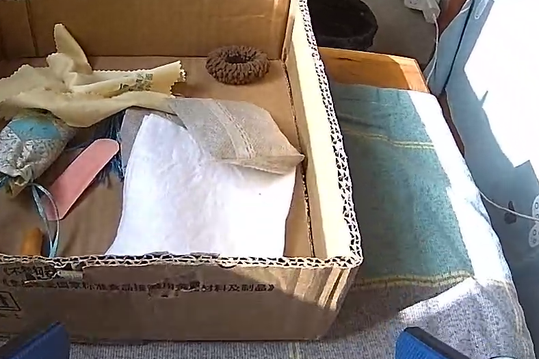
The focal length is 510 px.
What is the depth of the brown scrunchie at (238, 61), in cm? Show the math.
Real size ≈ 4.8 cm
Opposite edges: (205, 65), (269, 65)
Size in the image = 269 - 205 = 64 px
Distance from the camera = focal length · real size / size in the image = 510 · 4.8 / 64 = 38.2 cm
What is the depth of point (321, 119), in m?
0.277
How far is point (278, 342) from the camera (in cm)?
26.1
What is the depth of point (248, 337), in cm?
25.2
